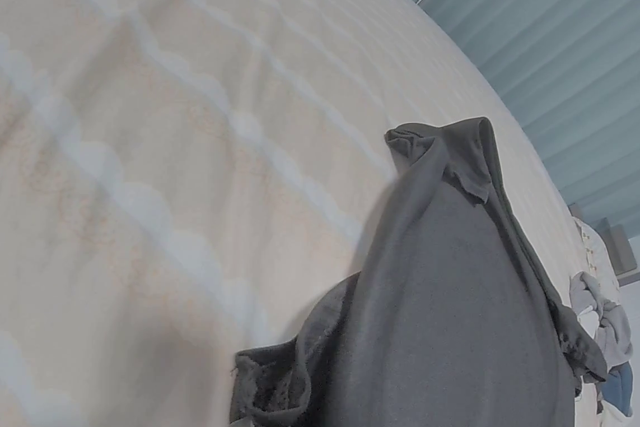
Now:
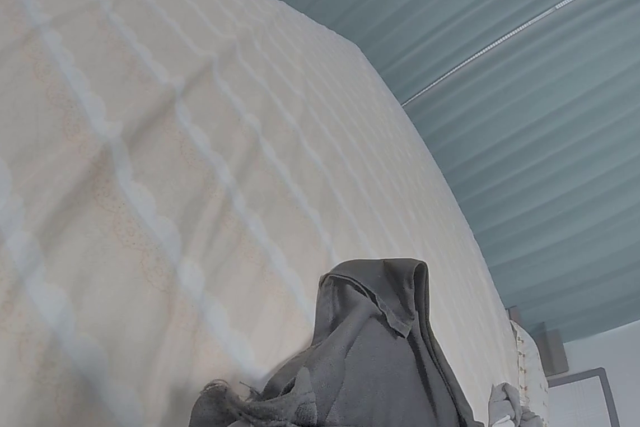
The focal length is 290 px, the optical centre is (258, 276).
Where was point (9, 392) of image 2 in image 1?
[50, 258]
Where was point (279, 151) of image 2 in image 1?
[304, 25]
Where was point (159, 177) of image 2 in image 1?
[188, 44]
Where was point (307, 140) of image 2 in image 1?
[329, 20]
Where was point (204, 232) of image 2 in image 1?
[250, 87]
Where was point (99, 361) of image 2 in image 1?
[159, 209]
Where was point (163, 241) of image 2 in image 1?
[207, 94]
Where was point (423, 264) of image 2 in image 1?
[486, 121]
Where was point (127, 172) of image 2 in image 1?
[154, 43]
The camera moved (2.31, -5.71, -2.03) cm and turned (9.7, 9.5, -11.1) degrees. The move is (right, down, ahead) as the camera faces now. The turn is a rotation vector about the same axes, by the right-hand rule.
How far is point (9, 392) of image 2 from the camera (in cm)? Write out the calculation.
In image 1: (50, 258)
Lens distortion: too large to triangulate
Depth by eye ≈ 9.5 cm
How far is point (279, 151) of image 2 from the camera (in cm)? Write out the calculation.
In image 1: (304, 25)
Lens distortion: too large to triangulate
Depth by eye ≈ 27.9 cm
